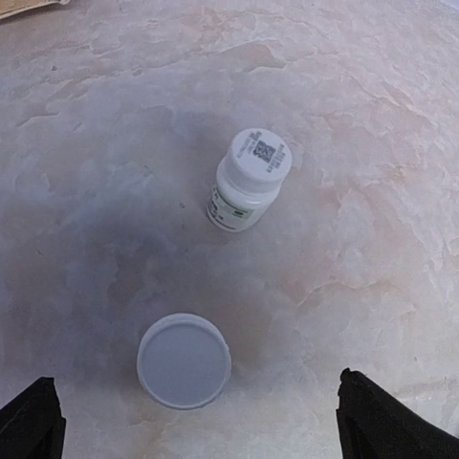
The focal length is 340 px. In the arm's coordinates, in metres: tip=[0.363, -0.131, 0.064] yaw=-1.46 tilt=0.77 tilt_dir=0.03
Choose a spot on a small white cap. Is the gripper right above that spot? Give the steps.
Small white cap: pixel (185, 363)
Where the gripper would land: (198, 395)
Gap right in the picture ≈ -0.005 m
Gap up in the picture ≈ 0.011 m
Picture right, in the arm's axes = (cos(yaw), sin(yaw)) = (cos(-1.46), sin(-1.46)) = (0.111, -0.994)
Picture up, in the arm's axes = (-sin(yaw), cos(yaw)) = (0.994, 0.111)
Move = gap right × picture right + gap up × picture up = -0.005 × (0.111, -0.994) + 0.011 × (0.994, 0.111) = (0.010, 0.006) m
Goal = tip + move = (0.363, -0.131) + (0.010, 0.006) = (0.373, -0.125) m
Distance to move = √(0.010² + 0.006²) = 0.012 m
Lined up (within 0.02 m)? 0.012 < 0.02, so yes
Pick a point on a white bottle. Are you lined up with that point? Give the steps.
White bottle: pixel (254, 167)
Where the gripper would land: (198, 395)
Gap right in the picture ≈ 0.023 m
Gap up in the picture ≈ 0.080 m
Picture right, in the arm's axes = (cos(yaw), sin(yaw)) = (cos(-1.46), sin(-1.46)) = (0.111, -0.994)
Picture up, in the arm's axes = (-sin(yaw), cos(yaw)) = (0.994, 0.111)
Move = gap right × picture right + gap up × picture up = 0.023 × (0.111, -0.994) + 0.080 × (0.994, 0.111) = (0.082, -0.014) m
Goal = tip + move = (0.363, -0.131) + (0.082, -0.014) = (0.445, -0.145) m
Distance to move = √(0.082² + (-0.014)²) = 0.083 m
Lined up (within 0.02 m)? 0.083 ≥ 0.02, so no
